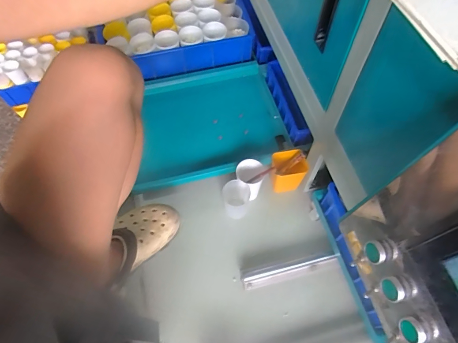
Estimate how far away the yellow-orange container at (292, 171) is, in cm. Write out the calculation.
Edge pixels: (290, 149), (290, 191)
Actual span ≈ 9.7 cm
Span in pixels = 191 − 149 = 42 px
Focal length ≈ 330 px
Depth = focal length × actual span ÷ span in pixels = 330 × 9.7 ÷ 42 = 76.2 cm
